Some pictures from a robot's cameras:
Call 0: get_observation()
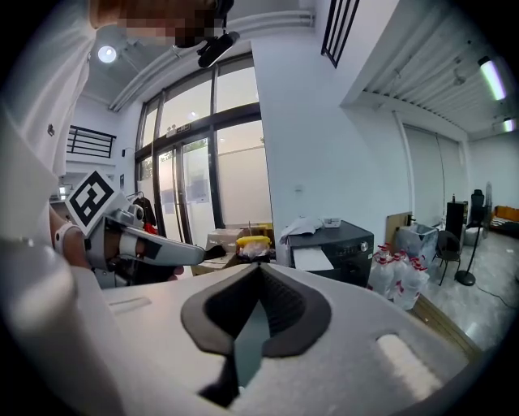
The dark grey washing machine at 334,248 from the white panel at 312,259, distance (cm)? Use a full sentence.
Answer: As the crow flies, the dark grey washing machine at 334,248 to the white panel at 312,259 is 18 cm.
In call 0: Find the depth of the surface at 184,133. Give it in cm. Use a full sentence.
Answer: The range from the camera to the surface at 184,133 is 203 cm.
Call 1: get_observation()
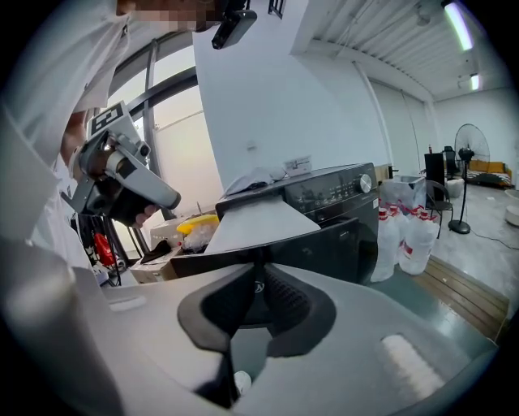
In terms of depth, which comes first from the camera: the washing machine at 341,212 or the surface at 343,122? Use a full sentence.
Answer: Comparing the washing machine at 341,212 with the surface at 343,122, the nearer to the camera is the washing machine at 341,212.
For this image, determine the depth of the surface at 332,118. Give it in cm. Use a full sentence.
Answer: In this image, the depth of the surface at 332,118 is roughly 107 cm.
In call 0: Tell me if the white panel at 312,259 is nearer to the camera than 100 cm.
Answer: yes
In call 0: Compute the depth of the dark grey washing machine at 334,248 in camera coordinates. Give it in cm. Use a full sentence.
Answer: Looking through the camera, the dark grey washing machine at 334,248 is about 66 cm away.
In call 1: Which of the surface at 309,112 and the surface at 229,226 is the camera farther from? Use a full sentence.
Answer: Of the surface at 309,112 and the surface at 229,226, the more distant from the viewpoint is the surface at 309,112.
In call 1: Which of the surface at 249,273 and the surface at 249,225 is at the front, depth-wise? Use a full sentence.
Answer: Of the surface at 249,273 and the surface at 249,225, the one in front from the camera's view is the surface at 249,273.
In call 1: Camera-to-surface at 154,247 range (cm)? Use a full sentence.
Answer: Seen from the camera, the surface at 154,247 lies at a depth of 102 cm.
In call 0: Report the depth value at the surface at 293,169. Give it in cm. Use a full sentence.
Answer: The picture puts the surface at 293,169 at a depth of 149 cm.
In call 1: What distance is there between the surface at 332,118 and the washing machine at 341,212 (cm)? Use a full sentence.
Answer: As the crow flies, the surface at 332,118 to the washing machine at 341,212 is 133 cm.
